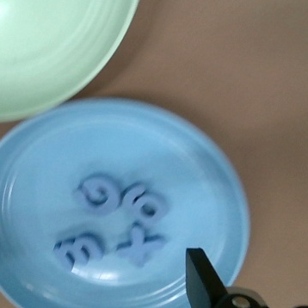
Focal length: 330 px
The blue plate at x=6, y=183 is on the left or the right of the end effector?
Left
In the picture from the camera on the wrist, what's the up/down difference between the blue plate at x=6, y=183 and the gripper's direction line?
1.2 centimeters up
tcp to the blue plate at x=6, y=183 along the approach axis, how far
8.8 centimeters
